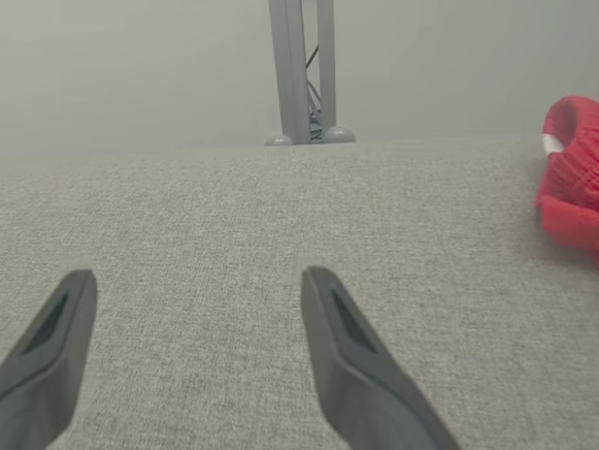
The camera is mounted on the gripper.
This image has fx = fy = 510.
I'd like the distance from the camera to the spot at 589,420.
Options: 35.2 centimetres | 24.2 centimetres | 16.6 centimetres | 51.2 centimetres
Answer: 16.6 centimetres
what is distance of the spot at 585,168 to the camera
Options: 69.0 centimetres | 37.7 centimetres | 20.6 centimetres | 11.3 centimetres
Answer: 20.6 centimetres
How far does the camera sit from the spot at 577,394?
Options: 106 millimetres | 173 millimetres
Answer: 173 millimetres
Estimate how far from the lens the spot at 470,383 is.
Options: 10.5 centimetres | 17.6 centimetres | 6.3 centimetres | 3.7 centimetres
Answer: 17.6 centimetres
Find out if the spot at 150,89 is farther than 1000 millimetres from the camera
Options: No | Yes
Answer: No
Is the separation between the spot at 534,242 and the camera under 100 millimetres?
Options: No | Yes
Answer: No
